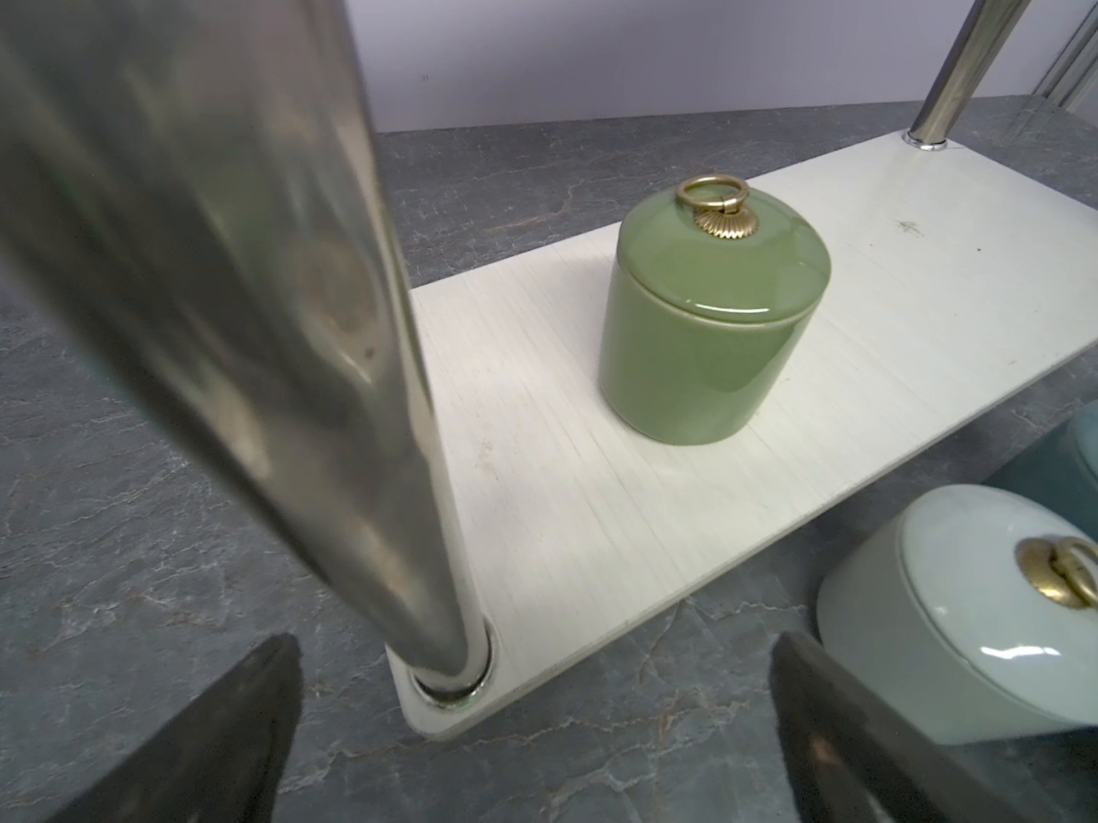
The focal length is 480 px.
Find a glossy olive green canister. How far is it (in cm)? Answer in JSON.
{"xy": [725, 265], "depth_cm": 15.9}
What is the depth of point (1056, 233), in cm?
30.7
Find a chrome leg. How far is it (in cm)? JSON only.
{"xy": [991, 36], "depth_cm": 29.9}
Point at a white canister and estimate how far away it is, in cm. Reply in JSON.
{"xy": [982, 613], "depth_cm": 15.1}
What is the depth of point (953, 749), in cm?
19.9
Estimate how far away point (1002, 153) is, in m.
0.511
